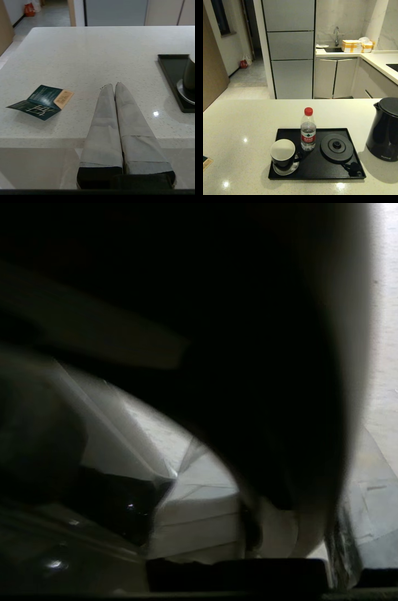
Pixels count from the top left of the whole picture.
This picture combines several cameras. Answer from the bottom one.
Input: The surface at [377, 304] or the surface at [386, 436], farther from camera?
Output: The surface at [377, 304]
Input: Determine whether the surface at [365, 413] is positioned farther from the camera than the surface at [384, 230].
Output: No
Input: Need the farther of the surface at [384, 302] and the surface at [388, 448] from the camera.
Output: The surface at [384, 302]
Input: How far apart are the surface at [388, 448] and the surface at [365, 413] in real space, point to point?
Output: 26mm
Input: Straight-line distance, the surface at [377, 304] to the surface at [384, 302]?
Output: 4mm
